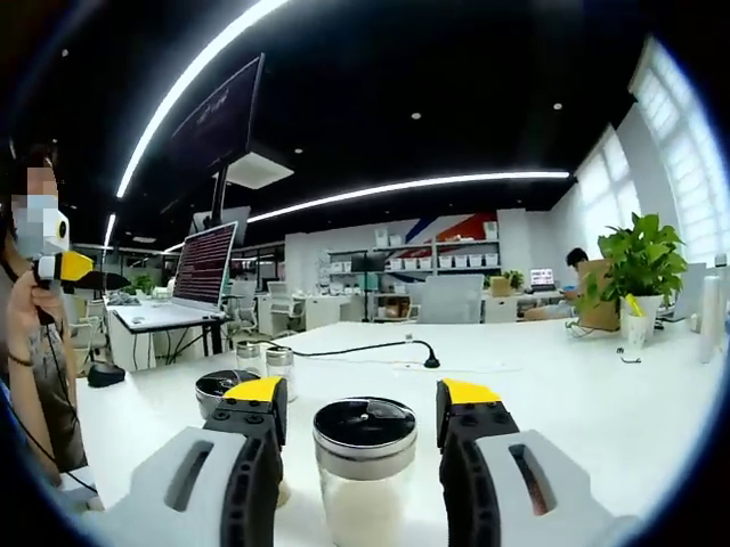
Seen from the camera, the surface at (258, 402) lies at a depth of 0.08 meters.
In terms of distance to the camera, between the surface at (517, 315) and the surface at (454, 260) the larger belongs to the surface at (454, 260).
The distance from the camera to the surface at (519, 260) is 4.23 meters.
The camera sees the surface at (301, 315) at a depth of 3.78 meters.
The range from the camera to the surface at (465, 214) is 4.90 meters.
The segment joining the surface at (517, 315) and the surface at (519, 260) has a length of 2.43 meters.
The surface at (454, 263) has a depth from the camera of 4.85 meters.
